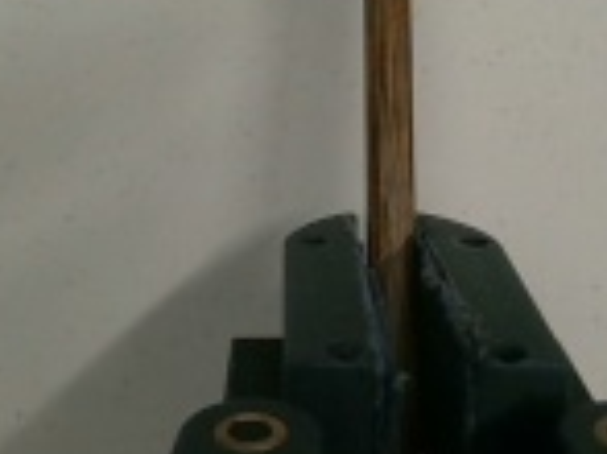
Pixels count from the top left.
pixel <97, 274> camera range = 0.12 m
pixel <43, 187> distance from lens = 0.12 m
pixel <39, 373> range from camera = 0.11 m
